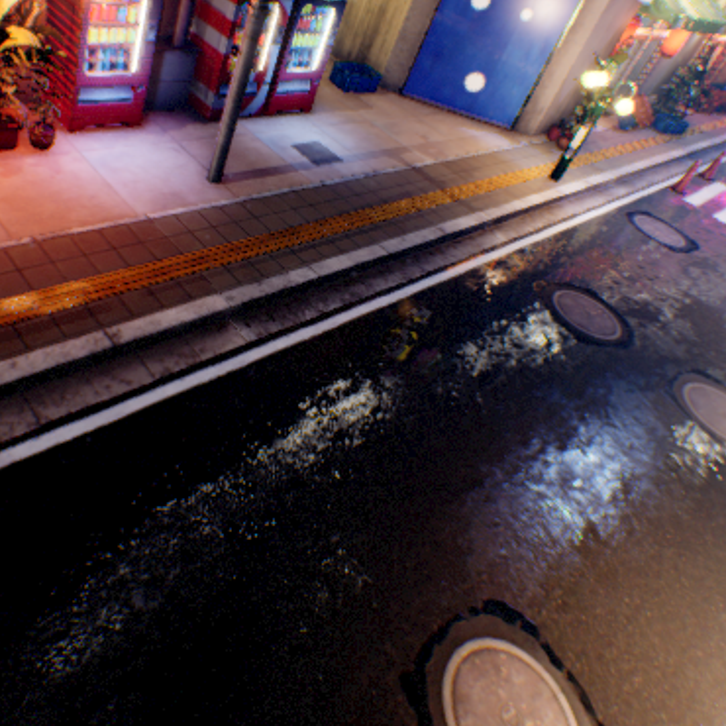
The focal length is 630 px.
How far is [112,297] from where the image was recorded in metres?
6.01

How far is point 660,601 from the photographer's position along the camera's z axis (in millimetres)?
6384

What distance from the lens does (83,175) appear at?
7190 mm

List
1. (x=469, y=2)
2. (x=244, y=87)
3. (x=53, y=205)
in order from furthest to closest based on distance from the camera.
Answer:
(x=469, y=2) > (x=244, y=87) > (x=53, y=205)

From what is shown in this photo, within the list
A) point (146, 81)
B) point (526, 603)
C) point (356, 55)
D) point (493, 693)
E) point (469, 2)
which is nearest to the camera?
point (493, 693)

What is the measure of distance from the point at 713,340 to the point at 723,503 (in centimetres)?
374

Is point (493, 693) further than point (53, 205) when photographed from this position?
No

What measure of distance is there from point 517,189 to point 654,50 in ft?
32.6

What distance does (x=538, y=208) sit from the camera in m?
11.9

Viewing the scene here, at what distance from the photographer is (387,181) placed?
10.1m

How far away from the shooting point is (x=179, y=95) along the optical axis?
29.8 ft

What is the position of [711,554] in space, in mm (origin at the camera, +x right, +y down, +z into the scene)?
(3394, 1798, 7085)

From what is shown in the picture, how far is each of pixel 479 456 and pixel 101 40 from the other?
6736 millimetres

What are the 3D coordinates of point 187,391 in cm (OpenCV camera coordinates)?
(-167, 23, 586)

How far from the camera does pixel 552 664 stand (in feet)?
18.0

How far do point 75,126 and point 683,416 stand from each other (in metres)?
8.77

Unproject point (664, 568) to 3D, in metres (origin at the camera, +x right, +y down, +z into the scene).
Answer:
(2.78, 1.84, 6.70)

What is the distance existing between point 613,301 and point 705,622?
5.18 metres

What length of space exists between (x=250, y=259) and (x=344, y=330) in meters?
1.39

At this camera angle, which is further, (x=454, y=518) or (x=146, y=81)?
(x=146, y=81)

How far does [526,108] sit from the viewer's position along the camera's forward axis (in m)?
13.9

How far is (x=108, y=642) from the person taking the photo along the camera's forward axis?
425cm

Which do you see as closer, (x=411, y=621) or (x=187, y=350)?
(x=411, y=621)
